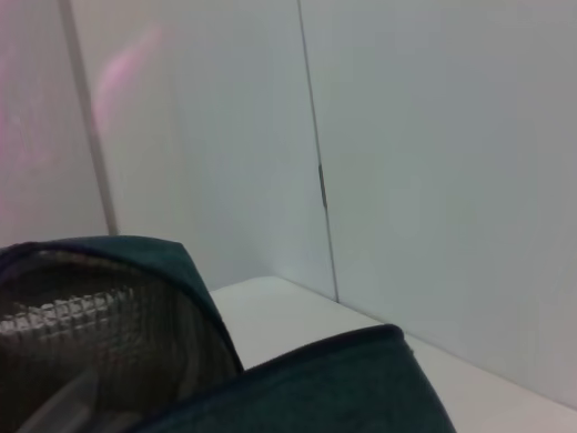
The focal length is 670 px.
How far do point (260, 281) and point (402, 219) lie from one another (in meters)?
0.27

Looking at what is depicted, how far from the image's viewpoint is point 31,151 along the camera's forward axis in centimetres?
131.6

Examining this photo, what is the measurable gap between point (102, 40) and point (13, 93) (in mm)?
285

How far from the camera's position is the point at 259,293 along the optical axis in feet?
2.39

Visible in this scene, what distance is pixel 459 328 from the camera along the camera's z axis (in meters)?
0.52

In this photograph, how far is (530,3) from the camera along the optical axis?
15.29 inches

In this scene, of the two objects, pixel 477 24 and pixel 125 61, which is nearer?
pixel 477 24

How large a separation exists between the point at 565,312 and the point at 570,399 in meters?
0.06

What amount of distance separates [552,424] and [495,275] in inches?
4.02

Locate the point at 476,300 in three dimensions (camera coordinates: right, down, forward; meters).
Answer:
(0.138, 0.062, 0.492)

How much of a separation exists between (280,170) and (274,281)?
140 millimetres

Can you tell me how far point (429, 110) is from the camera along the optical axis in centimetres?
48.1

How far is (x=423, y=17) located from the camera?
46.4 centimetres

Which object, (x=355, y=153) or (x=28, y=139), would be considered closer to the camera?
(x=355, y=153)

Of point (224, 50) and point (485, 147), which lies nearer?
point (485, 147)

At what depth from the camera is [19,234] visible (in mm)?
1344

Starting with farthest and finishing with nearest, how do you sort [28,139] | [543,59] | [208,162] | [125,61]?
[28,139] > [125,61] > [208,162] > [543,59]

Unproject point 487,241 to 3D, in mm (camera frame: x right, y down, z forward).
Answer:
(139, 17, 466)

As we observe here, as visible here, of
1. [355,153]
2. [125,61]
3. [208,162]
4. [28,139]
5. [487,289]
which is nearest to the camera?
[487,289]

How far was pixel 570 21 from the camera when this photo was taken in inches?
14.54

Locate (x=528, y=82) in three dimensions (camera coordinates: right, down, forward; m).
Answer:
(0.145, -0.081, 0.403)

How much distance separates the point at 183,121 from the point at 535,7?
57.0 cm

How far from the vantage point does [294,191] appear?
0.68 meters
